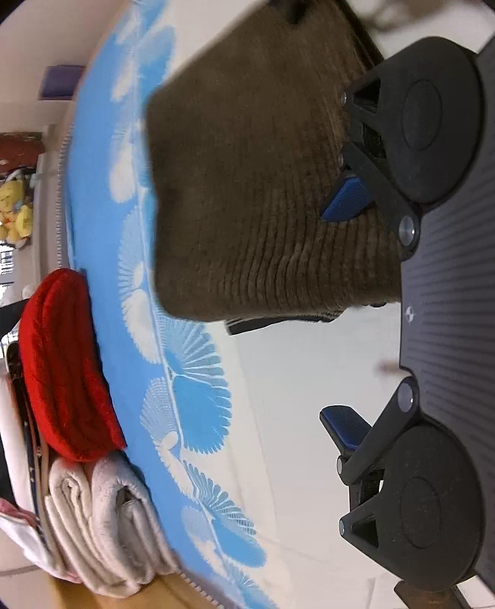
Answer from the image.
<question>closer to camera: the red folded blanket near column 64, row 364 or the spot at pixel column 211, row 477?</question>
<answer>The spot at pixel column 211, row 477.</answer>
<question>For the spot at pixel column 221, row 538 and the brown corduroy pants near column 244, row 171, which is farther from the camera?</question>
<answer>The spot at pixel column 221, row 538.</answer>
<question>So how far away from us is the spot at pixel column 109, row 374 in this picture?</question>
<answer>697 mm.</answer>
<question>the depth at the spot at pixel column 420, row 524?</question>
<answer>43 mm.</answer>
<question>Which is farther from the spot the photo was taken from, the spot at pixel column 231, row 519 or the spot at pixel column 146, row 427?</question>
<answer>The spot at pixel column 146, row 427.</answer>
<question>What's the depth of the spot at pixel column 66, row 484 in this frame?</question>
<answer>602 mm.</answer>
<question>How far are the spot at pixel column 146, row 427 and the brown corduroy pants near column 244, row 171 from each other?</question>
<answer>550 mm.</answer>
